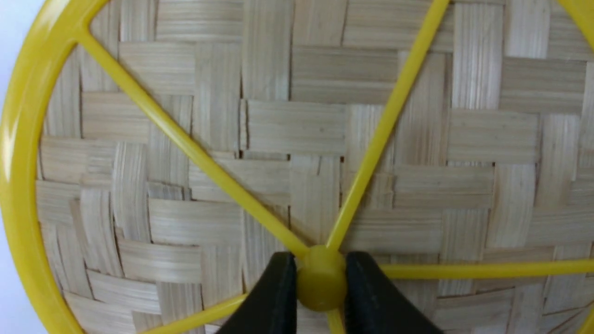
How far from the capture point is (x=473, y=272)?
12.5cm

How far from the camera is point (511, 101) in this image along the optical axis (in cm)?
11.8

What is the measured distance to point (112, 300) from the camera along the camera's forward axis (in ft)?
0.443

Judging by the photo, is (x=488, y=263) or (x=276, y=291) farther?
(x=488, y=263)

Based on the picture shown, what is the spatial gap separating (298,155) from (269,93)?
0.062 feet

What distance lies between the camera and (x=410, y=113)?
116 mm

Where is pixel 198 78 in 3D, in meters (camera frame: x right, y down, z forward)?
(-0.029, -0.026, 0.115)

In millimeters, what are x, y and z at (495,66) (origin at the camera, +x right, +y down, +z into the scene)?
(52, -30, 116)

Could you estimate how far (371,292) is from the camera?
9.0cm

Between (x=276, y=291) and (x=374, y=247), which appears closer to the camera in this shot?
(x=276, y=291)

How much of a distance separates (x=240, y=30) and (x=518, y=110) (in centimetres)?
8.0

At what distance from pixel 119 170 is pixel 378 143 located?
0.258 feet

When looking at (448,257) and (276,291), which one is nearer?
(276,291)

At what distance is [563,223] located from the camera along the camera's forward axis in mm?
124

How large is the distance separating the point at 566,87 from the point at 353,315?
86mm

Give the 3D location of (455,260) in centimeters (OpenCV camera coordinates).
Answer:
(4.4, 2.5, 12.4)

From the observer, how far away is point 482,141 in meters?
0.118

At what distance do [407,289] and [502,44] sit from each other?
0.244ft

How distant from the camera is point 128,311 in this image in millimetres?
135

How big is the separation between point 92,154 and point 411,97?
9.7 cm

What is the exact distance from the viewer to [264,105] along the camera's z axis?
11.6cm
